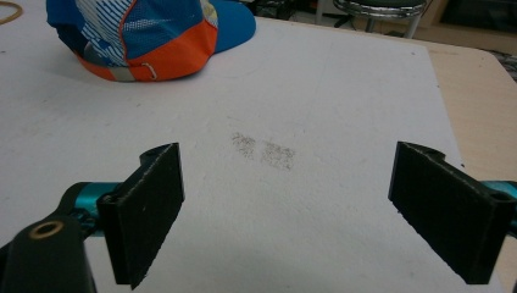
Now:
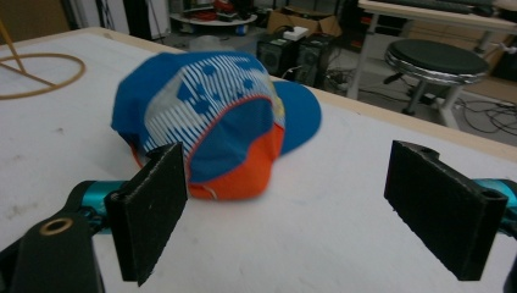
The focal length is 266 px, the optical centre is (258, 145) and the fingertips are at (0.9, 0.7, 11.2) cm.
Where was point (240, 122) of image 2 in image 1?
[166, 3]
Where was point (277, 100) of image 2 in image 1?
[208, 5]
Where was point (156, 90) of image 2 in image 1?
out of view
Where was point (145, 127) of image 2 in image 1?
[78, 10]
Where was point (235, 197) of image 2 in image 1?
[173, 75]
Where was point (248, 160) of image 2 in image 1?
[179, 38]
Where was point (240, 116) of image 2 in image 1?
out of view
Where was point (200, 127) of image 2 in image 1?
[126, 0]
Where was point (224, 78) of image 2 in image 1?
out of view
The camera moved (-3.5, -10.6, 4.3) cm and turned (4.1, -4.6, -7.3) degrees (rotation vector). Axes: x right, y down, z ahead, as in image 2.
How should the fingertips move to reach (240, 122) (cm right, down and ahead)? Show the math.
In image 1: (166, 3)
Lens distortion: small
Corrected for the turn = (166, 3) rotated by (-4.1, 4.6, 7.3) degrees = (208, 21)
Parallax in y = 21 - 122 = -101 px
Pixels from centre = 21 - 145 = -124 px
Depth = (focal length × move down - pixels from centre × move ahead) / parallax = (266 × (-10.6) - (-124) × 4.3) / (-101) = (-2819.6 - (-533.2)) / (-101) = -2286.4 / (-101) = 22.6 cm
Right of the camera = (x - centre x) × depth / focal length = (240 - 258) × 22.6 / 266 = -1.5 cm
Down from the camera = (y - centre y) × depth / focal length = (122 - 145) × 22.6 / 266 = -2.0 cm
Offset = (right, down, depth) - fingertips = (-1.5, -2.0, 22.6) - (0.9, 0.7, 11.2) = (-2.4, -2.7, 11.4) cm
Would the fingertips close on that exact spot? no
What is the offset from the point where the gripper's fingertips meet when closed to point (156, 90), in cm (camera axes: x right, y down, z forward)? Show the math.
In image 1: out of view, so can't triangulate
Depth ≈ 20.7 cm
Right of the camera = (x - centre x) × depth / focal length = (156 - 258) × 20.7 / 266 = -7.9 cm
Down from the camera = (y - centre y) × depth / focal length = (90 - 145) × 20.7 / 266 = -4.3 cm
Offset = (right, down, depth) - fingertips = (-7.9, -4.3, 20.7) - (0.9, 0.7, 11.2) = (-8.8, -5.0, 9.5) cm
Would the fingertips close on that exact spot? no
